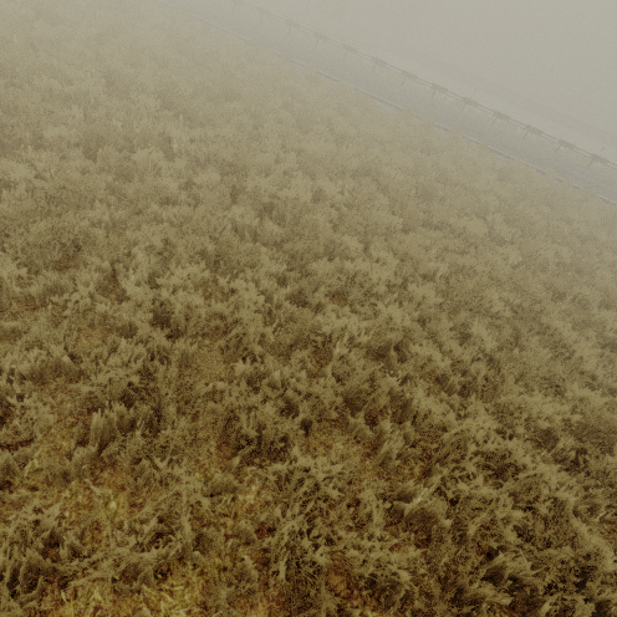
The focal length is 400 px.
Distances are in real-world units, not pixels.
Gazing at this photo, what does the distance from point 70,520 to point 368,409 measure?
2.82 meters

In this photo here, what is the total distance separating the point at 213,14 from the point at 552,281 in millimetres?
22062

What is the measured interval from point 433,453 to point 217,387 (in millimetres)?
2349

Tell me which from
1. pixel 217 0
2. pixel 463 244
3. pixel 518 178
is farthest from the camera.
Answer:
pixel 217 0

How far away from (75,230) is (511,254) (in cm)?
809

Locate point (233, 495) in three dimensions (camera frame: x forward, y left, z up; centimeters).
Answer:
(341, 65, -160)

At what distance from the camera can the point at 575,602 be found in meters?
3.46

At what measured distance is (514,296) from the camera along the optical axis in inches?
281

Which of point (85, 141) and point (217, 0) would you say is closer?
point (85, 141)

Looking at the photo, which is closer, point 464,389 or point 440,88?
point 464,389

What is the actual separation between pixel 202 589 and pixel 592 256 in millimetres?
12148

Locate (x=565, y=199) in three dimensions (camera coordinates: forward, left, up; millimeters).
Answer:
(14098, -9000, 3835)

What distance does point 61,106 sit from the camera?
282 inches

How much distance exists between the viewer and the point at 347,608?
2.97 metres

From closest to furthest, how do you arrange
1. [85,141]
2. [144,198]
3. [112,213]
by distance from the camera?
[112,213] < [144,198] < [85,141]

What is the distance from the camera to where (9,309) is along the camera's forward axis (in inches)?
153

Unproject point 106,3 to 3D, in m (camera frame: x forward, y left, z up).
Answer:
(15.37, 8.00, 12.08)

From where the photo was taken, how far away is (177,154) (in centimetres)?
735

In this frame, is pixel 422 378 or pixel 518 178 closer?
pixel 422 378

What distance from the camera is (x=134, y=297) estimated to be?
14.0 feet

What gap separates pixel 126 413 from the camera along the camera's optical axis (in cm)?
329

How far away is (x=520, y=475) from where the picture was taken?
3.95 metres
